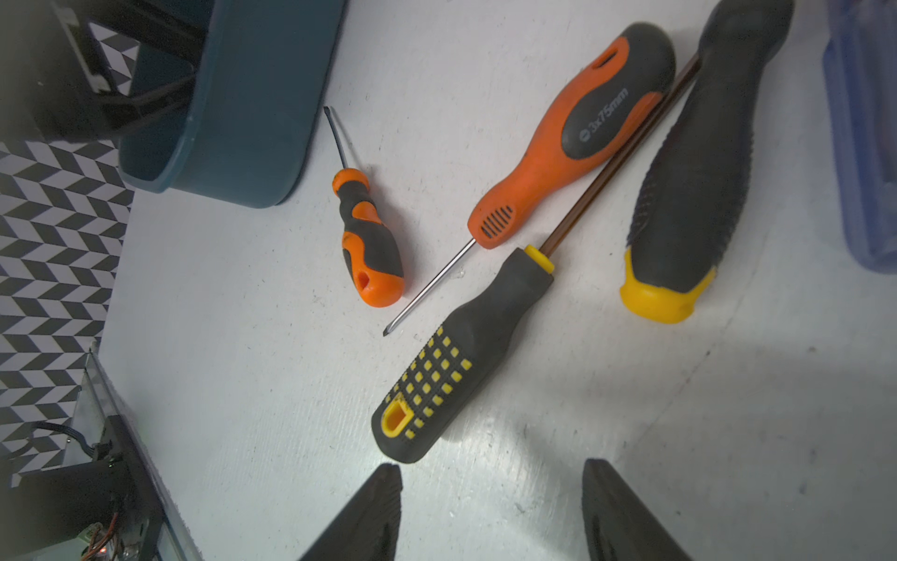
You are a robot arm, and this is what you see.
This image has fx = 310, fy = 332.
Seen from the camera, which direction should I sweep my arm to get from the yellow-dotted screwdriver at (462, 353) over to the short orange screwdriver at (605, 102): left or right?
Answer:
right
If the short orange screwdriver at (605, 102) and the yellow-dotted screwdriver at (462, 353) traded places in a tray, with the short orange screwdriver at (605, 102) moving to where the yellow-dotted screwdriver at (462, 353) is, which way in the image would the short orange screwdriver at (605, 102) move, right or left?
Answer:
left
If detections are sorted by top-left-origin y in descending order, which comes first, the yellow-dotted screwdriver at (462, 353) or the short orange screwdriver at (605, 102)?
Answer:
the yellow-dotted screwdriver
